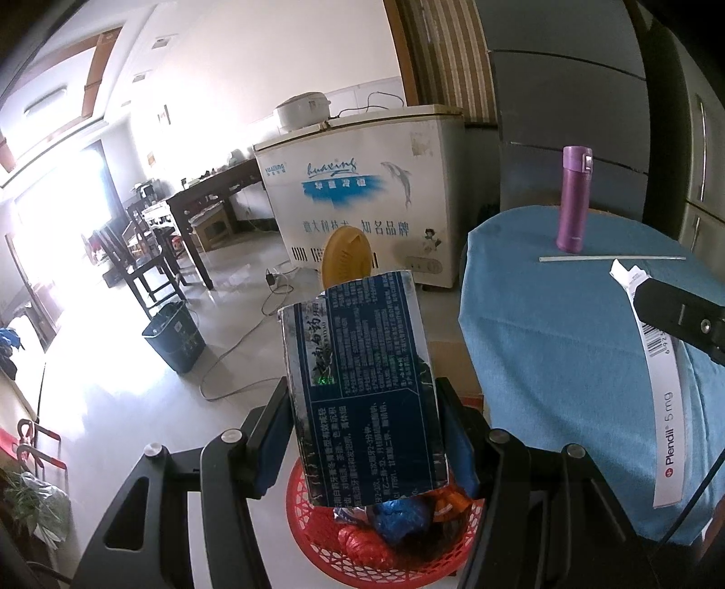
point column 486, row 109 depth (from camera) - 114.1 centimetres
more distant: point column 210, row 461 or point column 185, row 107 - point column 185, row 107
point column 414, row 217 camera depth - 113.8 centimetres
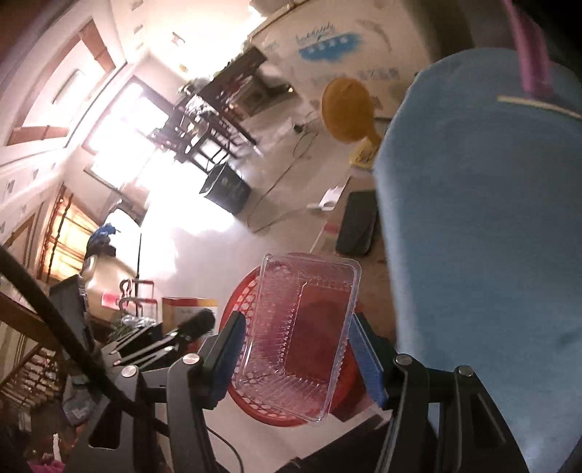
point column 304, row 173 depth (from camera) - 129.8 centimetres
more distant: point column 193, row 281 or point column 268, row 223 - point column 193, row 281
point column 427, row 269 camera depth - 16.1 centimetres
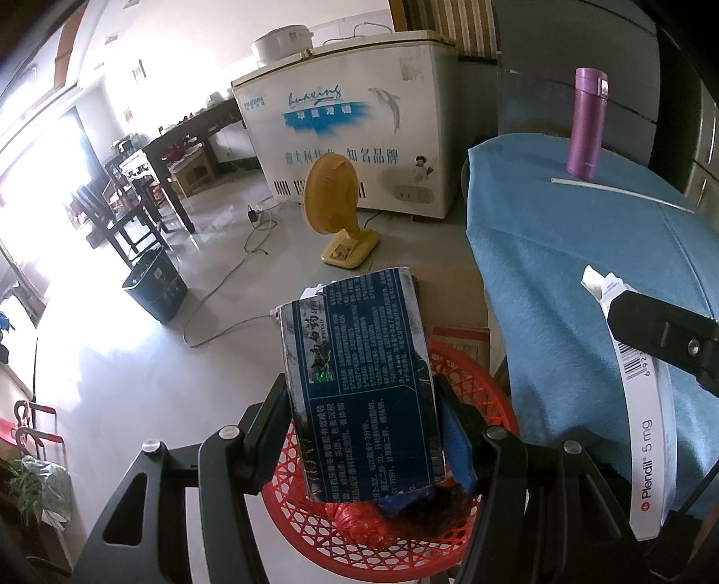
point column 552, row 349 depth (from camera) - 19.1 centimetres
more distant: point column 388, row 223 or point column 272, row 207 - point column 272, row 207
point column 558, row 417 camera depth - 18.1 centimetres
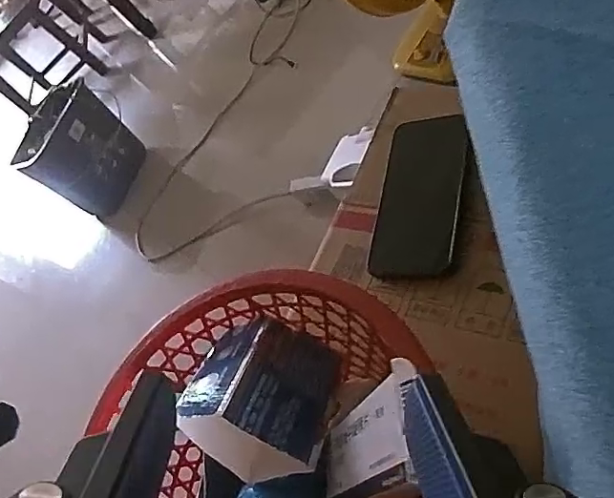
point column 390, row 475 depth (from camera) - 22.4 centimetres
more distant: point column 179, row 153 or point column 300, row 263 - point column 179, row 153
point column 482, row 54 camera depth - 22.7 centimetres
